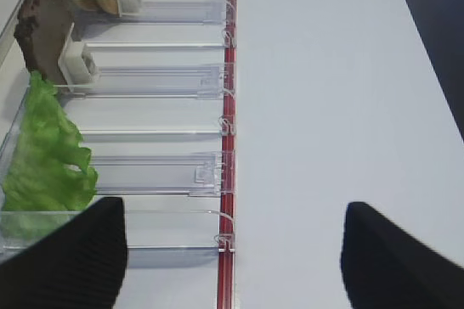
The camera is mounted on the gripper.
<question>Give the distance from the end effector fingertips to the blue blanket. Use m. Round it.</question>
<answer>I'd need a view that shows the blue blanket, and this one doesn't.</answer>
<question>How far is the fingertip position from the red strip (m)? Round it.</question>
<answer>I estimate 0.20 metres.</answer>
